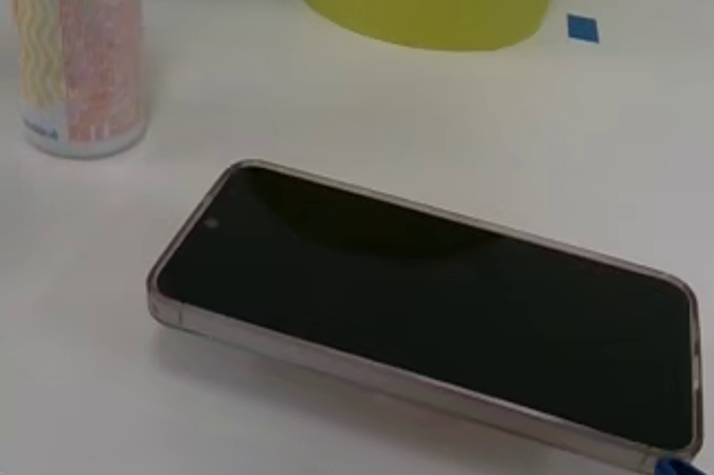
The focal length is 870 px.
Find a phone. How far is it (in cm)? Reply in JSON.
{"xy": [522, 334], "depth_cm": 25.6}
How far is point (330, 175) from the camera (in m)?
0.38
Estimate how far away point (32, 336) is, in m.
0.28
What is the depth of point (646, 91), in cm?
48.3
